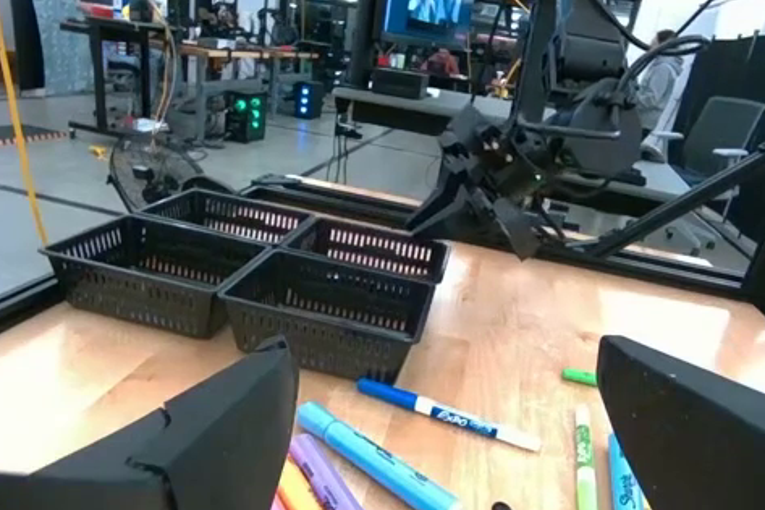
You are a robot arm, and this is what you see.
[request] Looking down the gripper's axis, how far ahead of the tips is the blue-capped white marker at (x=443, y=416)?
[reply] Ignoring sideways offset, the blue-capped white marker at (x=443, y=416) is ahead of the fingertips along the tool axis by 21.7 cm.
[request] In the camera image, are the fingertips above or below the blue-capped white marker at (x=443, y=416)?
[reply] In the camera image, the fingertips are above the blue-capped white marker at (x=443, y=416).
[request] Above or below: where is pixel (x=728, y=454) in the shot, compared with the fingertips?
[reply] Pixel (x=728, y=454) appears below the fingertips in the shot.
